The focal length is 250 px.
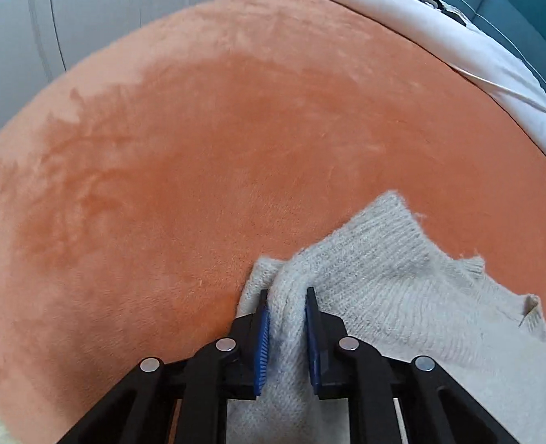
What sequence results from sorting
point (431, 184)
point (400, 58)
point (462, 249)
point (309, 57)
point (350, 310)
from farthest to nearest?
point (400, 58), point (309, 57), point (431, 184), point (462, 249), point (350, 310)

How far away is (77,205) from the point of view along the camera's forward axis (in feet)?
0.424

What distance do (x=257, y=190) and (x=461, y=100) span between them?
0.554 meters

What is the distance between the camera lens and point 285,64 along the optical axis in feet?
0.831

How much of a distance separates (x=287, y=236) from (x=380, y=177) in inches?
4.11

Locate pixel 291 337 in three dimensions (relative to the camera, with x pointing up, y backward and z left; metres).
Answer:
(-0.049, -0.099, -0.008)

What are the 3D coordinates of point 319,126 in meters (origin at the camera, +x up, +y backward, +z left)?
(0.085, -0.210, -0.040)

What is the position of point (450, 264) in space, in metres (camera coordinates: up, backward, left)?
(-0.032, -0.159, -0.138)

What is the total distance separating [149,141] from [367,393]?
191mm

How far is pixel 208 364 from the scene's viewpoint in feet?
0.213

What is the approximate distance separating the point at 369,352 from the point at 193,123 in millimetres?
188

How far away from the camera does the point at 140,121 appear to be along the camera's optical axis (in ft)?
0.560

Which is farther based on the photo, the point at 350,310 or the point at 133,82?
the point at 133,82

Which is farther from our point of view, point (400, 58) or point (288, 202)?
point (400, 58)

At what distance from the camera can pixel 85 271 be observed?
0.114 metres

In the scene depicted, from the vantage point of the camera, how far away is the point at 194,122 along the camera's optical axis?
7.10 inches

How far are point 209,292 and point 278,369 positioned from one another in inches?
2.19

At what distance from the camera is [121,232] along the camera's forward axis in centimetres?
13.0

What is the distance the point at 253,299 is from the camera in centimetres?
12.7

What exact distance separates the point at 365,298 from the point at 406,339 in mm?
38

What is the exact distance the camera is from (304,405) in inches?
3.43

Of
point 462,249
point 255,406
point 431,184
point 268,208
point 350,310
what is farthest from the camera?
point 431,184
